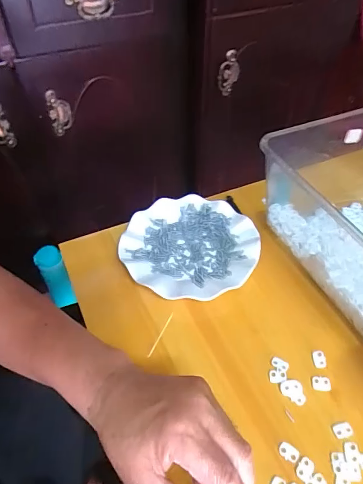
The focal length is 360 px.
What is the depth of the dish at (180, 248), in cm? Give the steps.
Edges: (117, 248), (260, 248)
Actual size ~ 20.0 cm
Size in pixels = 260 - 117 = 143 px
Depth = focal length * actual size / size in pixels = 360 * 20.0 / 143 = 50.3 cm
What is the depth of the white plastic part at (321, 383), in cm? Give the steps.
Edges: (311, 383), (330, 383)
Actual size ~ 2.1 cm
Size in pixels = 330 - 311 = 19 px
Depth = focal length * actual size / size in pixels = 360 * 2.1 / 19 = 39.8 cm
